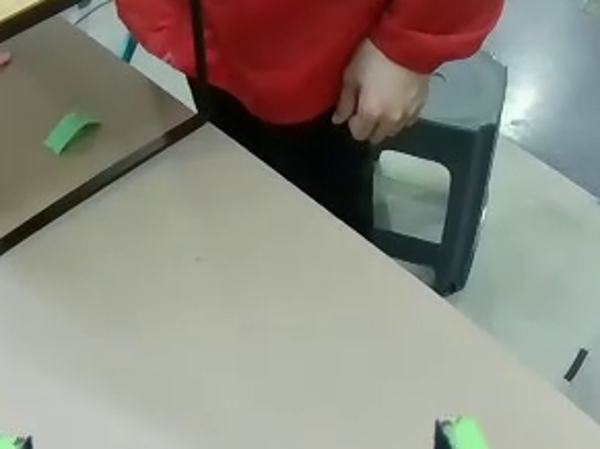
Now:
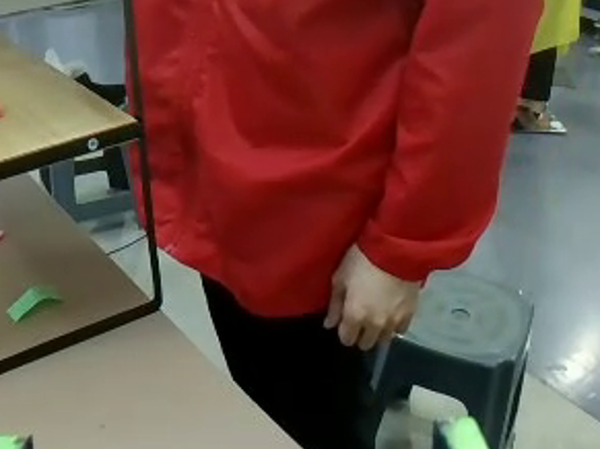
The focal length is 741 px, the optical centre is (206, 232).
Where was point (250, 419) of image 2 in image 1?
[334, 231]
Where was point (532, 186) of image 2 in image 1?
out of view
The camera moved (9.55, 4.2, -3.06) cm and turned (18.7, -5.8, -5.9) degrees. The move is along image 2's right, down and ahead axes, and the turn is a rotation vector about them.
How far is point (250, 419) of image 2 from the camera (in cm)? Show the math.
Match in image 1: (334, 231)
Lens distortion: small
Corrected for the turn = (334, 231) rotated by (-18.7, 5.8, 5.9) degrees = (410, 503)
Parallax in x = 410 - 250 = 160 px
Pixels from centre = 410 - 206 = 204 px
Depth = (focal length * move right - pixels from centre * move ahead) / parallax = (741 * 9.55 - 204 * (-3.06)) / 160 = (7076.55 - (-624.24)) / 160 = 7700.79 / 160 = 48.1 cm
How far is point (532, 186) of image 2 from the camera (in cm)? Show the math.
Match in image 1: out of view, so can't triangulate
Depth ~ 249.8 cm
